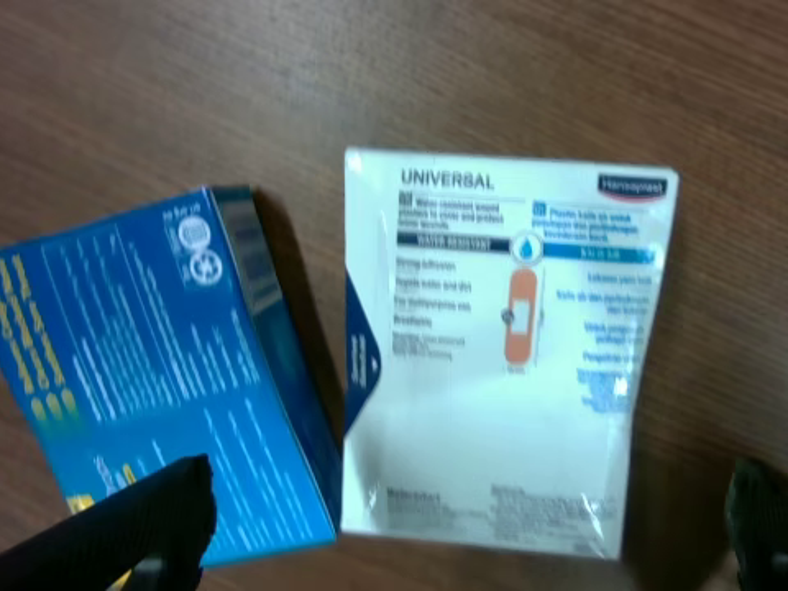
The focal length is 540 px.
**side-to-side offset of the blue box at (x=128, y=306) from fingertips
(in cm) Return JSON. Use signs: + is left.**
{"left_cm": 10}

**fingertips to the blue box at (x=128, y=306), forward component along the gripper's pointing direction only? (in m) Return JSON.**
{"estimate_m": 0.06}

